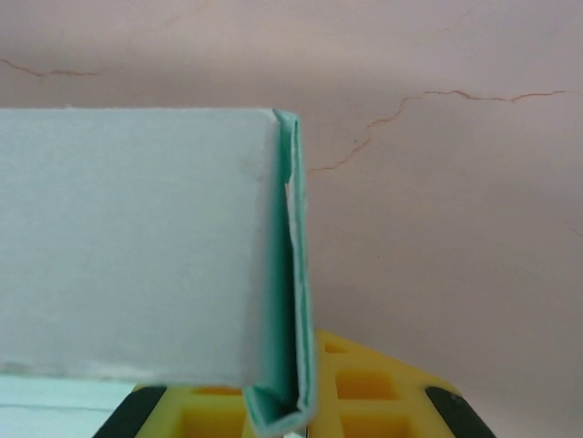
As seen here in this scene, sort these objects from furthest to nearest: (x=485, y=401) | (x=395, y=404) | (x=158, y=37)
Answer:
(x=158, y=37), (x=485, y=401), (x=395, y=404)

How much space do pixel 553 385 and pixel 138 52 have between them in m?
0.245

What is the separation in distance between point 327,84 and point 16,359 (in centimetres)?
16.3

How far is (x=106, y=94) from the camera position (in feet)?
0.614

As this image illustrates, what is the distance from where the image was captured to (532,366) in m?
0.139

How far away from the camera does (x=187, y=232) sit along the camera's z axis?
2.45 inches

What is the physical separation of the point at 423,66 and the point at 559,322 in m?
0.128

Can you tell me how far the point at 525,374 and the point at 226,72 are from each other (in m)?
0.190

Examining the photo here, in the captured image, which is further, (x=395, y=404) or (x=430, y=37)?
(x=430, y=37)

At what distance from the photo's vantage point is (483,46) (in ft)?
0.568

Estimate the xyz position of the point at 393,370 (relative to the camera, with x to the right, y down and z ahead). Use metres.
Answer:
(0.020, 0.029, 0.070)

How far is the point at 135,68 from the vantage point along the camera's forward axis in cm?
18.9

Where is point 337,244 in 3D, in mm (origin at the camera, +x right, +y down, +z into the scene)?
(21, 11, 158)

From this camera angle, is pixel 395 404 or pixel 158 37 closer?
pixel 395 404

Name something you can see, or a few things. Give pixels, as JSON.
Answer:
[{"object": "flat wall panel", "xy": [138, 247]}]

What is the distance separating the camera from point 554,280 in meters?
0.146

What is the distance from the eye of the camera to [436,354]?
143mm

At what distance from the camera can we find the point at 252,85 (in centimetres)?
18.0
